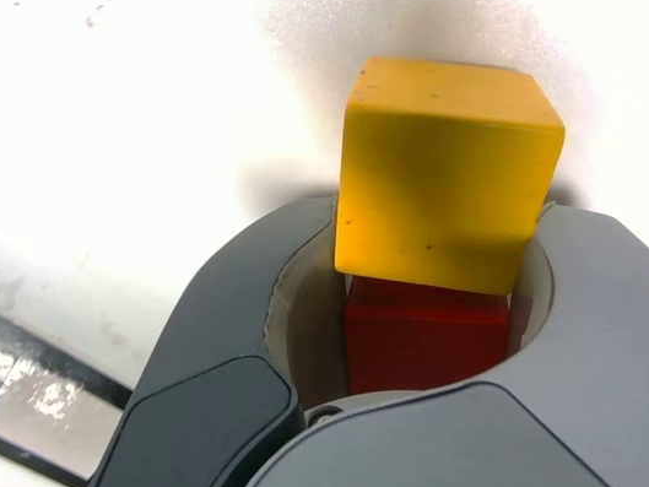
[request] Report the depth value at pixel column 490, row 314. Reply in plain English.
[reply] 10.8 cm.
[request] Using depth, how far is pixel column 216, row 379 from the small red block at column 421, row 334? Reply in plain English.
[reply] Best guess: 5.5 cm.
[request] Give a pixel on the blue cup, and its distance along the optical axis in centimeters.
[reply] I'd need a view that shows the blue cup, and this one doesn't.
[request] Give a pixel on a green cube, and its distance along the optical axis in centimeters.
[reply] This image doesn't seem to have a green cube in it.
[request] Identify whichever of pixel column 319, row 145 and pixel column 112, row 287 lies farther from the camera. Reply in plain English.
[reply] Pixel column 112, row 287 is further.
